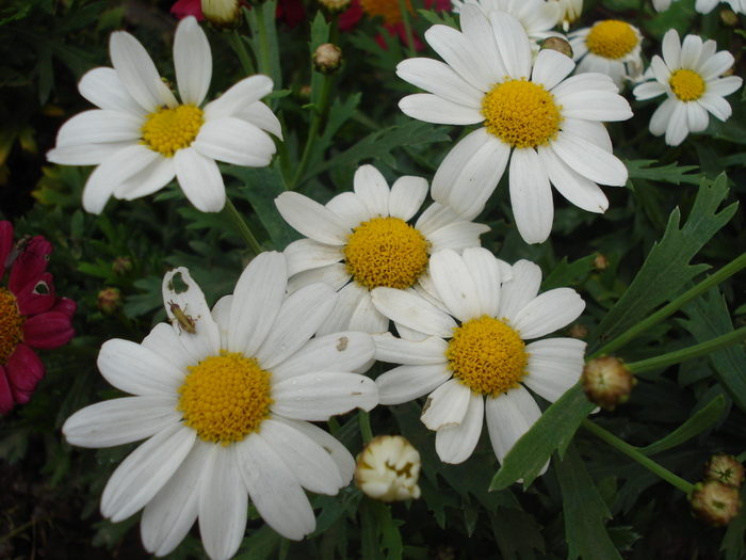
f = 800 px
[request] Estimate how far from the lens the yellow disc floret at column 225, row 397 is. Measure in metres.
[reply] 0.134 metres
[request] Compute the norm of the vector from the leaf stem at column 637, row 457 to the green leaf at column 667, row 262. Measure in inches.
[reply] 1.5 inches
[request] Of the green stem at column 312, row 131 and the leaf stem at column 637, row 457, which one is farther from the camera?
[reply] the green stem
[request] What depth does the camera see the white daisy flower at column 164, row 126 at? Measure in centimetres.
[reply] 13.7 centimetres
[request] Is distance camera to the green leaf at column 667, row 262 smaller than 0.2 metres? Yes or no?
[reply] yes
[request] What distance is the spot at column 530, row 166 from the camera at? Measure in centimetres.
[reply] 15.0 centimetres
